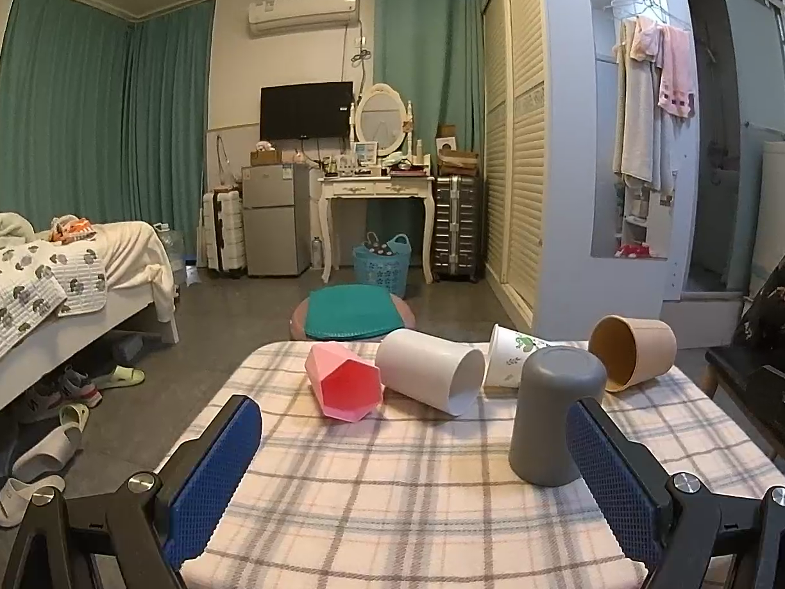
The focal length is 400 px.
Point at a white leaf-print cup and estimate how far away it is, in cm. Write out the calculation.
Location: (506, 357)
Opposite edges: (509, 388), (526, 334)
Size in the image = sqrt((526 - 509)**2 + (388 - 334)**2) = 57 px
Real size ~ 6.2 cm
Depth = focal length * real size / size in the image = 400 * 6.2 / 57 = 43.5 cm
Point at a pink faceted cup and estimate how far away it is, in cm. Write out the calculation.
Location: (341, 382)
Opposite edges: (313, 390), (377, 367)
Size in the image = sqrt((377 - 313)**2 + (390 - 367)**2) = 68 px
Real size ~ 6.7 cm
Depth = focal length * real size / size in the image = 400 * 6.7 / 68 = 39.4 cm
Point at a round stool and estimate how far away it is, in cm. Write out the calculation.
Location: (353, 310)
Opposite edges: (293, 316), (409, 308)
Size in the image = sqrt((409 - 293)**2 + (316 - 308)**2) = 116 px
Real size ~ 24.5 cm
Depth = focal length * real size / size in the image = 400 * 24.5 / 116 = 84.5 cm
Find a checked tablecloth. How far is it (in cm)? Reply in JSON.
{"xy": [414, 493], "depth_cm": 28.7}
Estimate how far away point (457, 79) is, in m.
2.65
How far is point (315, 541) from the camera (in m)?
0.23
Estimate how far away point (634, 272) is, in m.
1.47
